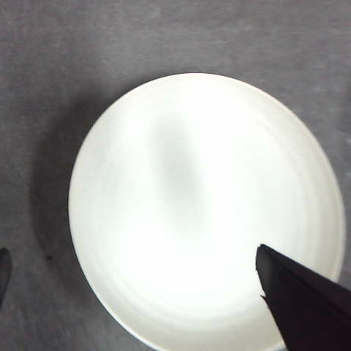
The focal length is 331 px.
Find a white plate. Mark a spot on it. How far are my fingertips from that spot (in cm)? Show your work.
Where the fingertips would meet: pixel (137, 255), depth ≈ 12.3 cm
White plate: pixel (206, 212), depth ≈ 26.1 cm
Forward = object depth - fingertip depth = 26.1 - 12.3 = 13.8 cm
Right of the fingertips ≈ 5.5 cm
Down from the fingertips ≈ -0.1 cm
Straight-line distance = √(forward² + right² + down²) = √(13.8² + 5.5² + (-0.1)²) = 14.9 cm
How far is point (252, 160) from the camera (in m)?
0.28
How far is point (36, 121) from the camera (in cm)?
25.5
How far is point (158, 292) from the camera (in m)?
0.24
